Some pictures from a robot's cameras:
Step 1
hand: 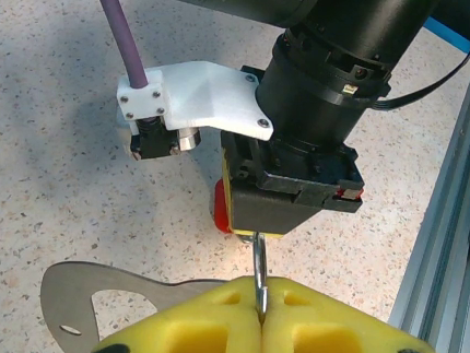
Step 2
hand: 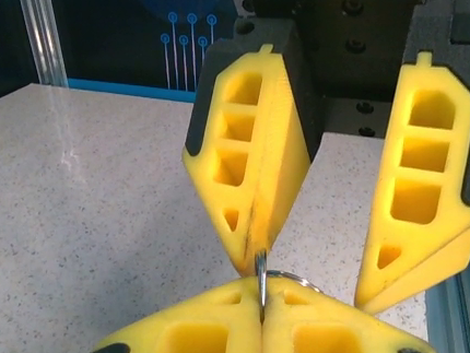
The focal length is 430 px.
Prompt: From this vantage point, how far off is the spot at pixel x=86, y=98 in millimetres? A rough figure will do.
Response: 760 mm from the camera.

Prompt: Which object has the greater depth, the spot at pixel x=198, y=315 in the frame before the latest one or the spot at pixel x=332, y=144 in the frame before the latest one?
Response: The spot at pixel x=332, y=144 in the frame before the latest one sits farther back.

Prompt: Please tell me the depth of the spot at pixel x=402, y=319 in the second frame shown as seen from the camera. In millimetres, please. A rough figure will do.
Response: Depth: 340 mm.

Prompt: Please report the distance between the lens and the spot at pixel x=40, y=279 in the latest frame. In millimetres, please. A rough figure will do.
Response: 392 mm from the camera.

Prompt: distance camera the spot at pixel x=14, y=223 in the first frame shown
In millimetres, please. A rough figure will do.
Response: It's roughly 269 mm from the lens.

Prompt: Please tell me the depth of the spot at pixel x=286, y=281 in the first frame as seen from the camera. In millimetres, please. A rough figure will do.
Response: Close to 89 mm.

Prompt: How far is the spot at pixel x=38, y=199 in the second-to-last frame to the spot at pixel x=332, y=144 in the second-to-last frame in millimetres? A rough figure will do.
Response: Just about 191 mm.

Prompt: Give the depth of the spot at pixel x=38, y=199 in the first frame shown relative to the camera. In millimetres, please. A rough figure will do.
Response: 283 mm.

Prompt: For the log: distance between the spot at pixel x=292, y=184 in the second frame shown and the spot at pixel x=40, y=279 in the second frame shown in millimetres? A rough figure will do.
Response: 326 mm

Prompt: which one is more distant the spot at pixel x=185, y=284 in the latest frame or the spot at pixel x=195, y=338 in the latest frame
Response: The spot at pixel x=185, y=284 in the latest frame.

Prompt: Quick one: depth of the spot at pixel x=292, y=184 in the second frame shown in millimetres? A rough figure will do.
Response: That's 142 mm.

